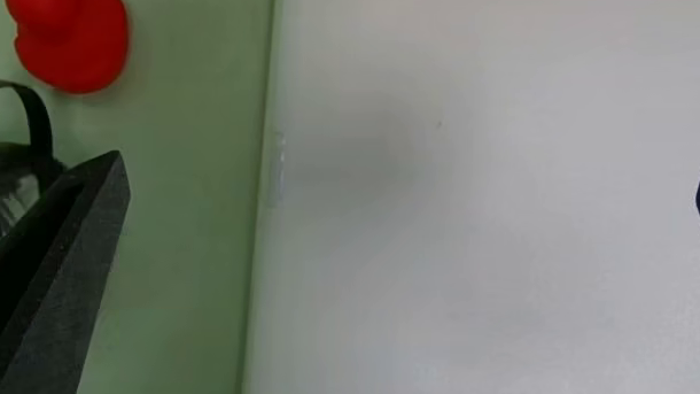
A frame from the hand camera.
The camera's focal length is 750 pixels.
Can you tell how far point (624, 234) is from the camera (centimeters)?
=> 29.4 centimeters.
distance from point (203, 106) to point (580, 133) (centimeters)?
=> 15.4 centimeters.
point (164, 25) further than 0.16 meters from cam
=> Yes.
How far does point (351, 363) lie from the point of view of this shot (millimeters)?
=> 293 millimeters.
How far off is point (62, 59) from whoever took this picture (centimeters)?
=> 28.9 centimeters.
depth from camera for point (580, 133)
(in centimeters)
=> 30.1 centimeters.
